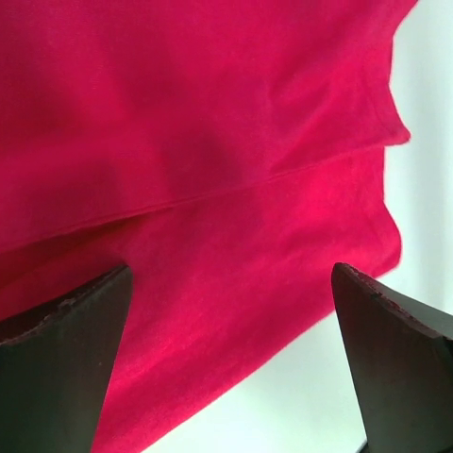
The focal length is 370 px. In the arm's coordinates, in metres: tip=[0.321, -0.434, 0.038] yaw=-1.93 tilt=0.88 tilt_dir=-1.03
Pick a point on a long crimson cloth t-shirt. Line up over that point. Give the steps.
Long crimson cloth t-shirt: at (194, 142)
Spot straight below the gripper: (199, 260)
Error right in the image ≈ -0.004 m
Error up in the image ≈ 0.052 m
Image right, in the arm's axes = (cos(yaw), sin(yaw)) = (cos(-1.93), sin(-1.93)) = (-0.352, -0.936)
Image up, in the arm's axes = (-sin(yaw), cos(yaw)) = (0.936, -0.352)
Move = error right * image right + error up * image up = -0.004 * (-0.352, -0.936) + 0.052 * (0.936, -0.352) = (0.050, -0.015) m
Goal = tip + move = (0.321, -0.434) + (0.050, -0.015) = (0.371, -0.449) m
Length of the move = sqrt(0.050^2 + (-0.015)^2) = 0.052 m
Lined up before the move (within 0.02 m)? 0.052 >= 0.02, so no
